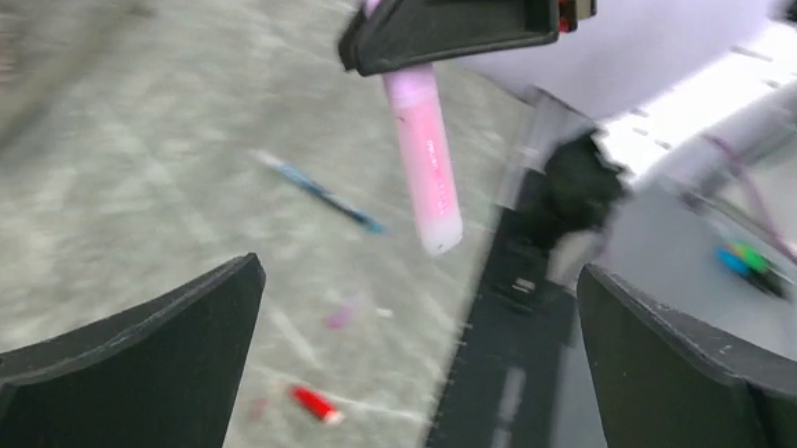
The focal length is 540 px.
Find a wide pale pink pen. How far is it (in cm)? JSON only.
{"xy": [423, 157], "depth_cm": 23.8}
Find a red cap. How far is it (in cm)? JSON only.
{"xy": [316, 402], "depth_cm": 41.0}
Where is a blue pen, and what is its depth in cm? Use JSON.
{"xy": [319, 192], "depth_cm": 53.0}
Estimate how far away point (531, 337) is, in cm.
54.9
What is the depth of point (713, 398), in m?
0.07
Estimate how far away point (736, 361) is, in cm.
8.1
